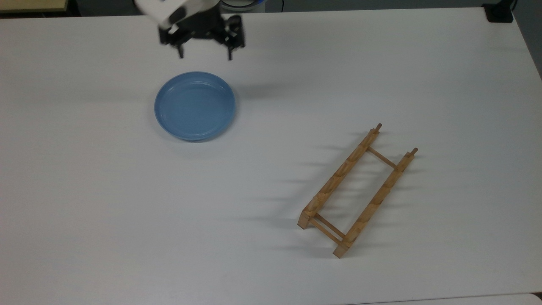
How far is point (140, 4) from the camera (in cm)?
53.5
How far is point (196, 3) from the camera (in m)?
0.54
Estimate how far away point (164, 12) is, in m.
0.53
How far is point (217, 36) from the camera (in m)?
0.66
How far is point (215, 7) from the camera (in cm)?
58.9
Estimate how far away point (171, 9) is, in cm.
52.7
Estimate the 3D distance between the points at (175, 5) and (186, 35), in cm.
13.0
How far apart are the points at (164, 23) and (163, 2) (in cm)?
2.7
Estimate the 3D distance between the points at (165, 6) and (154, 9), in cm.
1.5
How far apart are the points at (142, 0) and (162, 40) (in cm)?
14.2
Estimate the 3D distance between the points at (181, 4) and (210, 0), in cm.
4.9
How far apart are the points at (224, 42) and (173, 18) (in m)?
0.14
